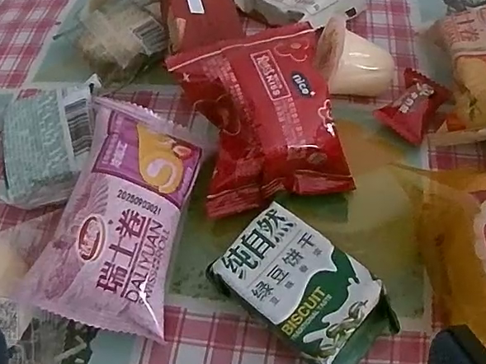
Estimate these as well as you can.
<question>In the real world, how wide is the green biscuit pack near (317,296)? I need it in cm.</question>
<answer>Roughly 4.1cm.</answer>
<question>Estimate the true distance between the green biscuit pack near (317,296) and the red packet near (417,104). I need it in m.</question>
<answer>Roughly 0.122m.</answer>
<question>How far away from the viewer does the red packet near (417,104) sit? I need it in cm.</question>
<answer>Roughly 24.9cm.</answer>
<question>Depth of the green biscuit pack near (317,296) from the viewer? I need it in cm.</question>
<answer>Roughly 19.0cm.</answer>
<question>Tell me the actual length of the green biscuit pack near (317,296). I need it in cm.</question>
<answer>Roughly 7.1cm.</answer>
